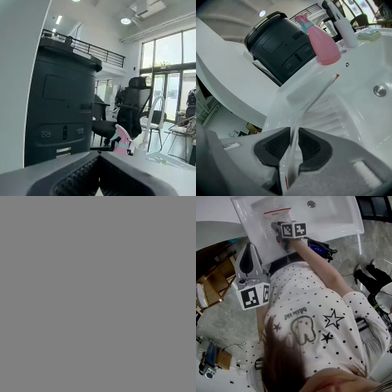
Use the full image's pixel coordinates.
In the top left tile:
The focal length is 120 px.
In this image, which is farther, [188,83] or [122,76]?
[122,76]

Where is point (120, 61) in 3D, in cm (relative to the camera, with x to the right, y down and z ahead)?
(140.5, -227.8, 741.2)

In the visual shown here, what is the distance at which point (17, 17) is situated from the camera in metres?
0.153

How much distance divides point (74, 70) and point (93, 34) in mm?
6324

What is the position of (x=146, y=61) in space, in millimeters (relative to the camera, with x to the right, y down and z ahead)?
(2623, -1940, 6309)

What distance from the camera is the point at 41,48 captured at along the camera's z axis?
54.5 centimetres

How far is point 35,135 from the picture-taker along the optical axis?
58.3 cm

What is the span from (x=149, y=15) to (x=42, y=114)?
6.618 metres

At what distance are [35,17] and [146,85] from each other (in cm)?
152.8

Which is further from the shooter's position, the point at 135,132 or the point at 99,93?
the point at 99,93

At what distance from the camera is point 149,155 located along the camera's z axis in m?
0.630

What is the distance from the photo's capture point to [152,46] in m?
5.949

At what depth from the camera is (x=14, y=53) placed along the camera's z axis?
161mm

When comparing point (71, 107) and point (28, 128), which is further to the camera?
point (71, 107)

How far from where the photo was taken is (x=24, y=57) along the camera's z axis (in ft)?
0.555

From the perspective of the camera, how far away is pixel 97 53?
260.10 inches

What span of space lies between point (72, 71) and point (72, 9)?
20.623 feet
